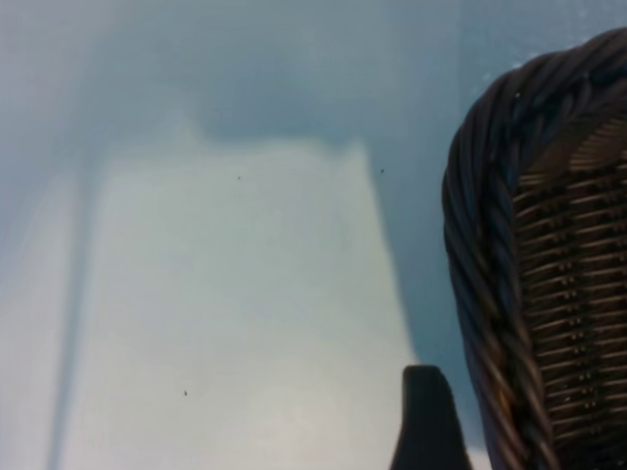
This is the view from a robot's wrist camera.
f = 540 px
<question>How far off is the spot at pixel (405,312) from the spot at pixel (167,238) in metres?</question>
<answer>0.102 m</answer>
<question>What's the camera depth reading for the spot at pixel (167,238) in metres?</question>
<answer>0.216 m</answer>
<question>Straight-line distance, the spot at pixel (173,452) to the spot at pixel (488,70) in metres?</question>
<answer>0.202 m</answer>
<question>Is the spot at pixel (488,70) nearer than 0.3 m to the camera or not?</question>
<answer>yes</answer>
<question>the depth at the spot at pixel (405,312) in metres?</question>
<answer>0.225 m</answer>
